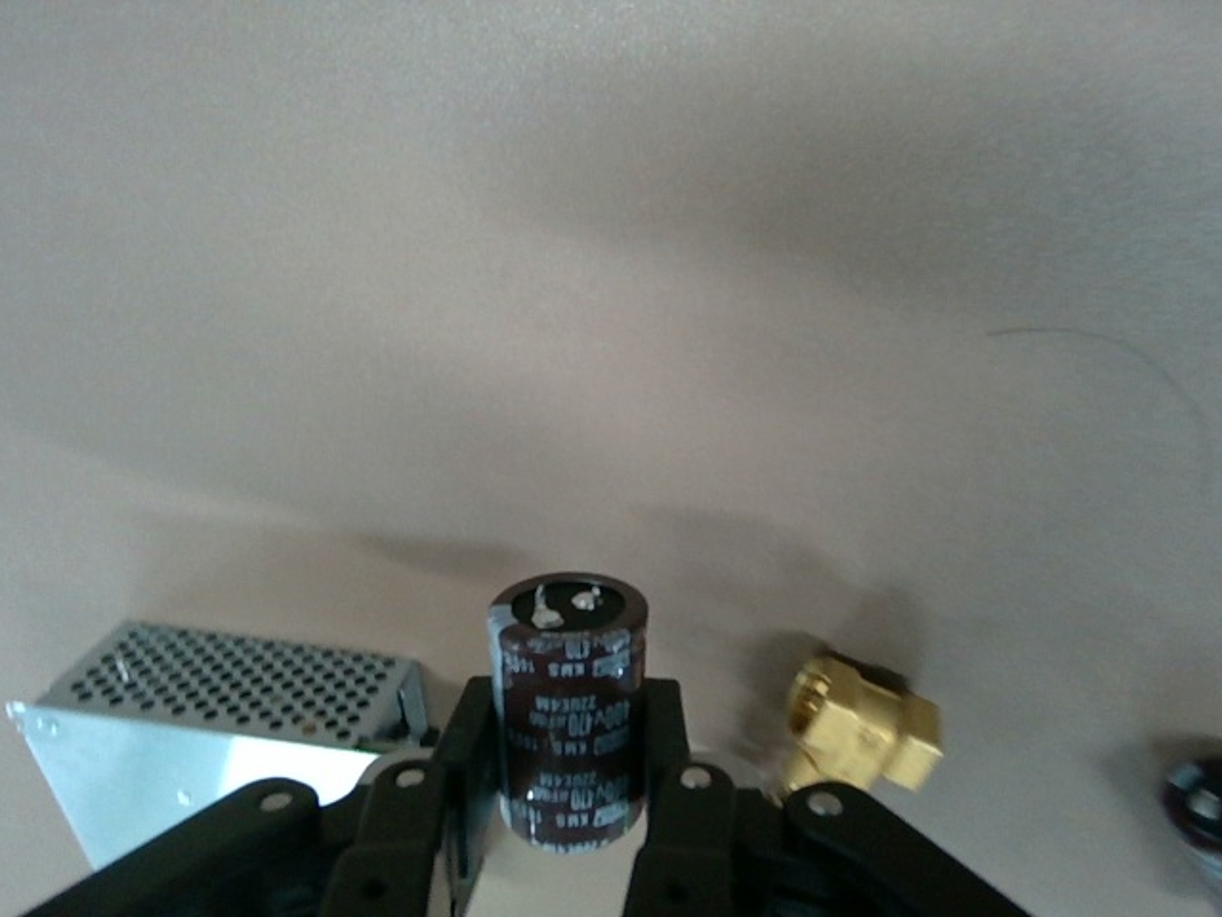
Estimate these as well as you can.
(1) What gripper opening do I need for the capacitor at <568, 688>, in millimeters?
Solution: Just about 28 mm.
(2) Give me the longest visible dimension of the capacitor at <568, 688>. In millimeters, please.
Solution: It measures roughly 53 mm.
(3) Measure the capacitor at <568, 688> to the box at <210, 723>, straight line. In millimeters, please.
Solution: Close to 140 mm.
